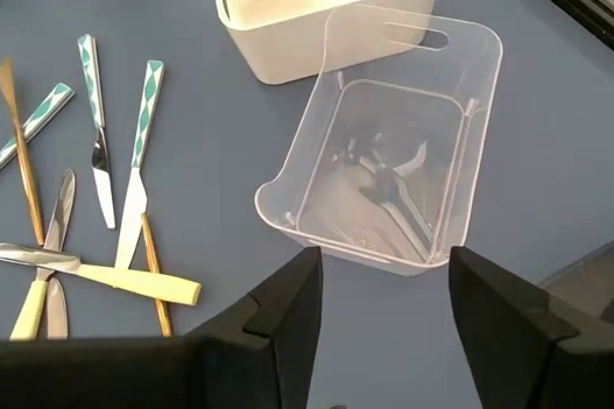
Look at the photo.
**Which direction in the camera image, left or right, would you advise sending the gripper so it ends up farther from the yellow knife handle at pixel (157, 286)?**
right

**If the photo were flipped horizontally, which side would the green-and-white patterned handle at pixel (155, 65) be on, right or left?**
right

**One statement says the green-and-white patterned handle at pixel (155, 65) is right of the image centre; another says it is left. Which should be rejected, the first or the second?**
the first

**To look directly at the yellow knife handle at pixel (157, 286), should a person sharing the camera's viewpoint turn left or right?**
left

